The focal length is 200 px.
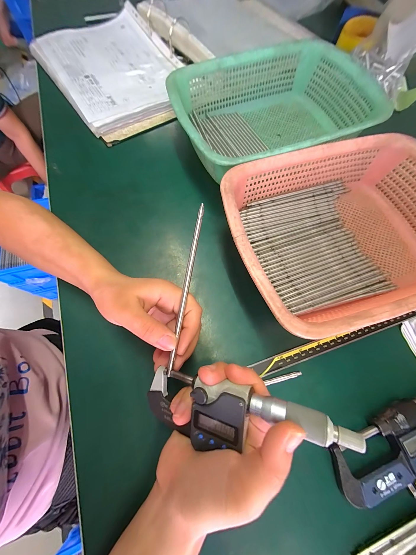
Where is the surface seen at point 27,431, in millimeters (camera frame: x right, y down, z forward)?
(-209, 179, 234)

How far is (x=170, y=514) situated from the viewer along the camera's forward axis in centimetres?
13.3

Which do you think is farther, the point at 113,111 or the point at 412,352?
the point at 113,111

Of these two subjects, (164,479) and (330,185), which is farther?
(330,185)

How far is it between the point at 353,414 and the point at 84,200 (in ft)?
1.478

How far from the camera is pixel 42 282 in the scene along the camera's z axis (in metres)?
0.783

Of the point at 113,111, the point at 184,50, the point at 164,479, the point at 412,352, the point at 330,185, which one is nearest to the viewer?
the point at 164,479

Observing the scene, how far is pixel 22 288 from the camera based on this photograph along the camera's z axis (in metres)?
0.782

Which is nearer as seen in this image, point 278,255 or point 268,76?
point 278,255

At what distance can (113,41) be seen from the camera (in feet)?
1.383

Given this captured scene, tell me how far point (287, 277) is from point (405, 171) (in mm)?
238

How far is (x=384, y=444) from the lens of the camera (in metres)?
0.218

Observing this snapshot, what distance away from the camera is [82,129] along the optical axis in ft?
1.167

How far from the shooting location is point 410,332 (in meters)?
0.257

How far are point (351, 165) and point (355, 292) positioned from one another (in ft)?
0.628

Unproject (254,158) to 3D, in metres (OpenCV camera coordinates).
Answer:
(0.059, -0.152, 0.256)

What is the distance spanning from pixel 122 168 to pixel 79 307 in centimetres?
23.9

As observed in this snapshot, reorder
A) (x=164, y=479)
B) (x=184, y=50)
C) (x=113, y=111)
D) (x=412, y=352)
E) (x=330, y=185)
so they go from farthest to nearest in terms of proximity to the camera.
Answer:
(x=184, y=50) > (x=113, y=111) > (x=330, y=185) > (x=412, y=352) > (x=164, y=479)

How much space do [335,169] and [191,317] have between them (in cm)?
30.3

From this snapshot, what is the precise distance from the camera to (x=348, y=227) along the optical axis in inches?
11.73

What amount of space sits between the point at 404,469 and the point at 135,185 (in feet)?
1.559

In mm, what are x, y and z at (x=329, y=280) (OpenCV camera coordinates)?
(157, 3, 261)

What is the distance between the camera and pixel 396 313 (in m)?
0.190
